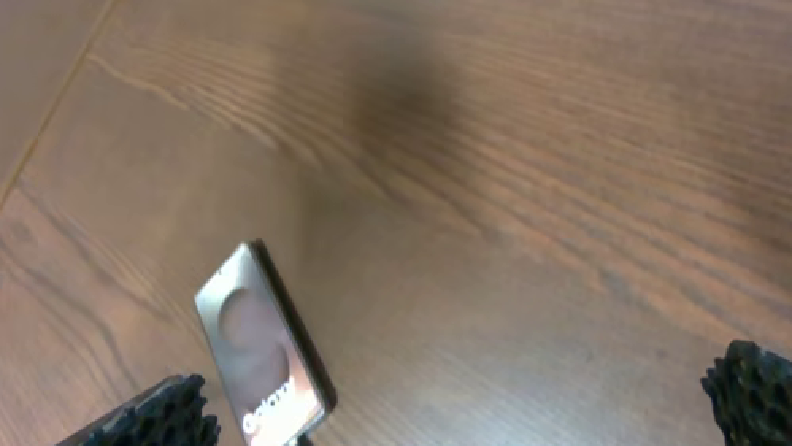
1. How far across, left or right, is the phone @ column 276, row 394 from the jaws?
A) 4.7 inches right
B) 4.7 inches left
B
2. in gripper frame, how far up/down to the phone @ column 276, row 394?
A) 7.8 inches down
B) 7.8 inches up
A
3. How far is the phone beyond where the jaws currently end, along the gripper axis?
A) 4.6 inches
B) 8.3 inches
B
